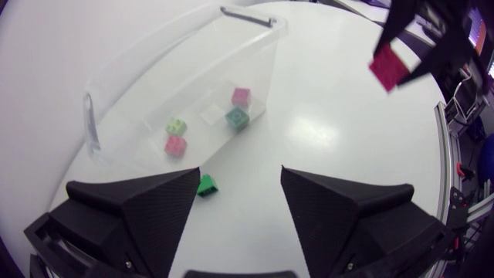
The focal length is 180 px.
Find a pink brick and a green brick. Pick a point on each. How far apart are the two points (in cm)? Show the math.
Pink brick: pixel (175, 146), depth ≈ 20.7 cm
Green brick: pixel (237, 116), depth ≈ 27.4 cm
Offset across the image ≈ 8.6 cm
Depth offset = 27.4 - 20.7 = 6.7 cm
Total distance = √(offset across the image² + depth offset²) = √(8.6² + 6.7²) = 10.9 cm
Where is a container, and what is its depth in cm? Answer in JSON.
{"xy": [174, 77], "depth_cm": 30.8}
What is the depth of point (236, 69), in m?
0.195
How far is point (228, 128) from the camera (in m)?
0.282
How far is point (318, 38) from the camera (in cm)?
47.5
